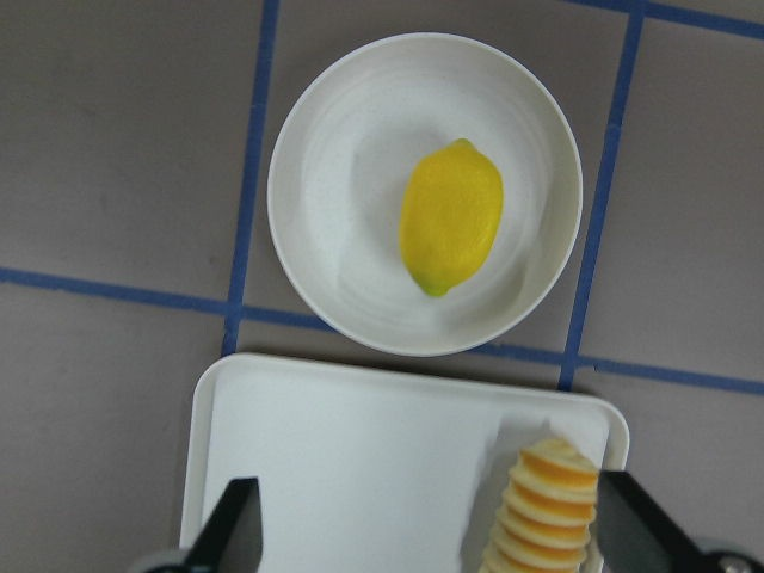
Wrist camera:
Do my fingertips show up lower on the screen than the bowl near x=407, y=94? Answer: Yes.
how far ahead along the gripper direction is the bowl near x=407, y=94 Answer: 21.4cm.
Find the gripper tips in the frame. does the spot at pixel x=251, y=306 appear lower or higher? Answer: Higher.
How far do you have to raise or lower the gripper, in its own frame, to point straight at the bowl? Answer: Up 16.1cm.
